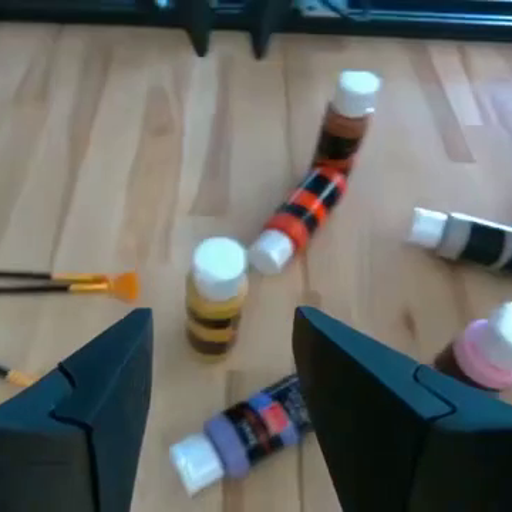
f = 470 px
Prompt: Tallying items from right to left across the image, does the purple bottle near <263, 425> get tallied before the pink bottle near <494, 356>?
Response: no

Prompt: If the pink bottle near <494, 356> were shoved sideways into the purple bottle near <263, 425>, which side of the pink bottle near <494, 356> would take the hit, right or left, as the camera sees it?
Response: left

